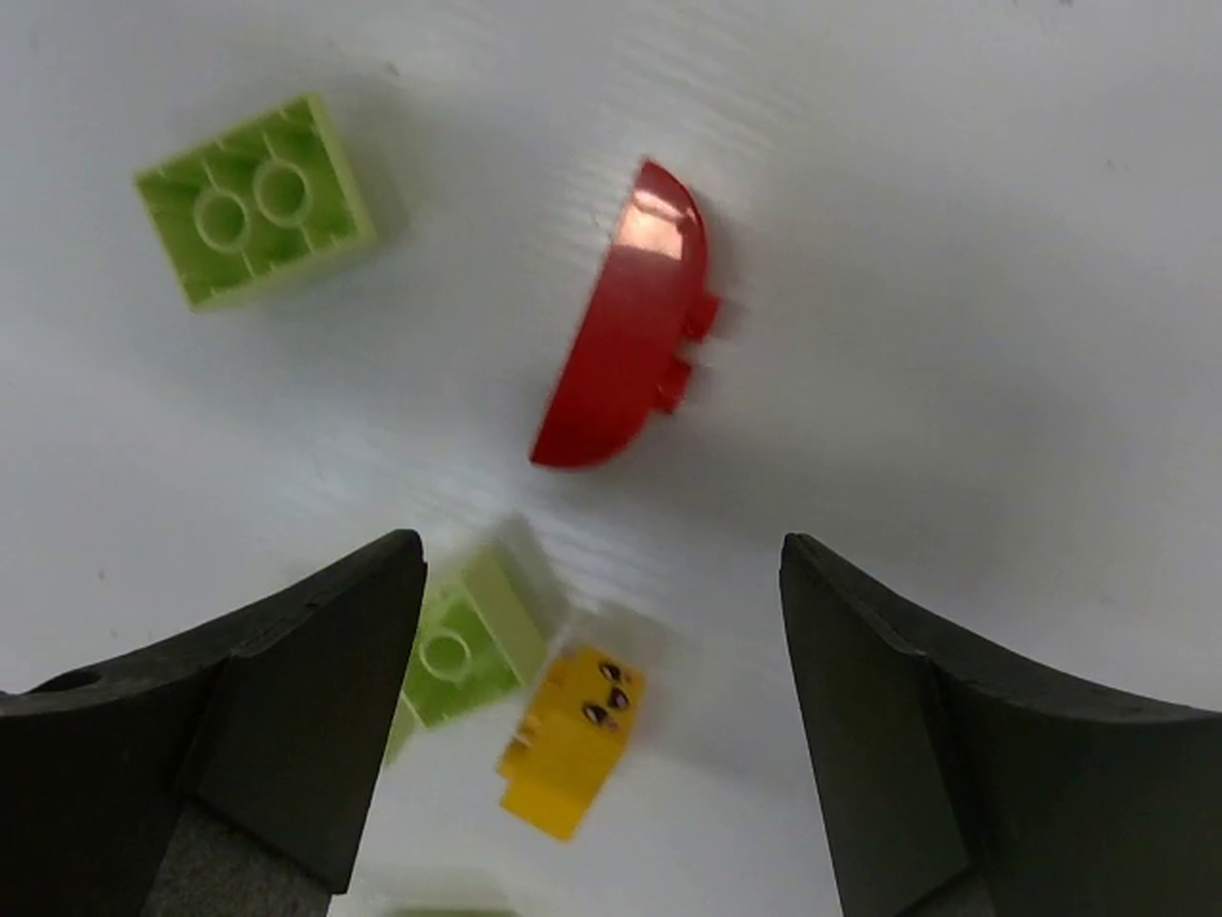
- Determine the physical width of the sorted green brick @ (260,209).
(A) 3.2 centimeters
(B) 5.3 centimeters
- A
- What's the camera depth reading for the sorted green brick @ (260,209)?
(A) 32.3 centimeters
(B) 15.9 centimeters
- B
